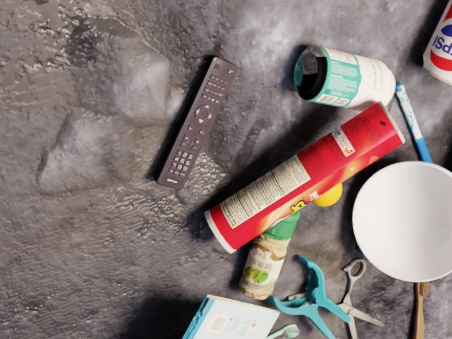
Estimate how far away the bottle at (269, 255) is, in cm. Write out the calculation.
Edge pixels: (294, 212), (262, 300)
Actual size across the view ≈ 10.5 cm
Size in the image = √((294 - 262)² + (300 - 212)²) = 94 px
Focal length ≈ 920 px
Distance from the camera = focal length × actual size / size in the image = 920 × 10.5 / 94 = 102.8 cm
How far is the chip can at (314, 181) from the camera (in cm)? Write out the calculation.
Edge pixels: (213, 235), (393, 121)
Actual size across the view ≈ 22.1 cm
Size in the image = √((393 - 213)² + (235 - 121)²) = 213 px
Distance from the camera = focal length × actual size / size in the image = 920 × 22.1 / 213 = 95.5 cm
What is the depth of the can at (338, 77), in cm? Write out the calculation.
Edge pixels: (293, 67), (395, 89)
Actual size across the view ≈ 10.7 cm
Size in the image = √((395 - 293)² + (89 - 67)²) = 104 px
Distance from the camera = focal length × actual size / size in the image = 920 × 10.7 / 104 = 94.7 cm
